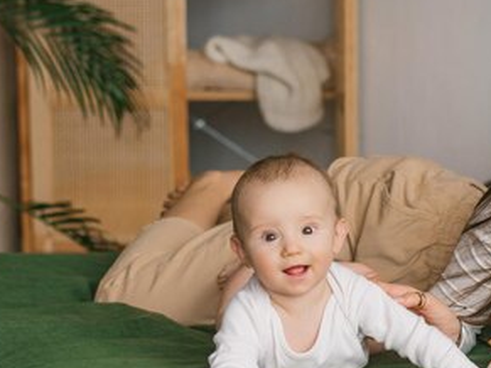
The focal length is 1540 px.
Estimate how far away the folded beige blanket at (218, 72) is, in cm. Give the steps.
Edge pixels: (185, 75), (254, 76)
Actual span ≈ 22.0 cm
Apparent span = √((254 - 185)² + (76 - 75)²) = 69 px
Depth = focal length · actual span / apparent span = 1540 · 22.0 / 69 = 491.0 cm
